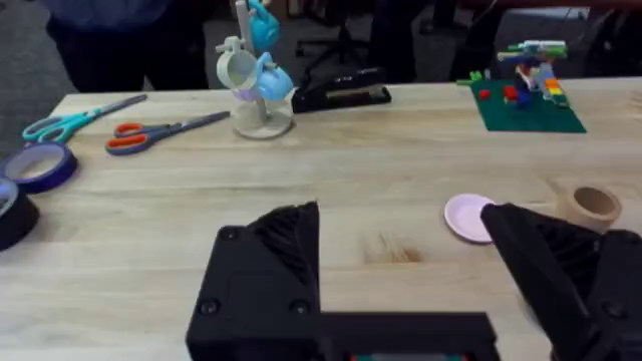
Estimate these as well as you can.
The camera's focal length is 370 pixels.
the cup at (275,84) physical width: 61 millimetres
